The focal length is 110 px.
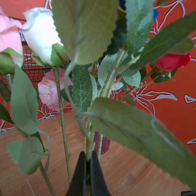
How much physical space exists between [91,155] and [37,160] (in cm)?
6.7

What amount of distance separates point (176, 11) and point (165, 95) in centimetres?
35.6

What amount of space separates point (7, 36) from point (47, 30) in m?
0.038

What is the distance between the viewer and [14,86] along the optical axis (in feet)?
0.323

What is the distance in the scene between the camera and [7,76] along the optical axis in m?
0.109

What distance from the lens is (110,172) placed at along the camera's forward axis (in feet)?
1.446

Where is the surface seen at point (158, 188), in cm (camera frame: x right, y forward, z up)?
(21.6, 43.5, -30.8)

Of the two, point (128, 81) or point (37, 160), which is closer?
point (37, 160)

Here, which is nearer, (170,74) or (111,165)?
(170,74)

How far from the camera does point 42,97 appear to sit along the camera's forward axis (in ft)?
0.619

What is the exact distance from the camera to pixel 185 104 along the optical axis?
55.1 cm

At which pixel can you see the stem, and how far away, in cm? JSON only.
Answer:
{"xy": [90, 144], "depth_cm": 8.8}

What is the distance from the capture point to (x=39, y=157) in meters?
0.116

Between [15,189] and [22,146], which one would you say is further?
[15,189]

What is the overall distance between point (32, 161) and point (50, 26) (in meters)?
0.126

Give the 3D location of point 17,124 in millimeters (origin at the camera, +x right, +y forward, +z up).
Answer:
(-78, 99, -24)

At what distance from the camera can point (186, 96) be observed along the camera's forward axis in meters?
0.540

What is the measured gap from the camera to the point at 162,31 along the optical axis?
0.082 metres
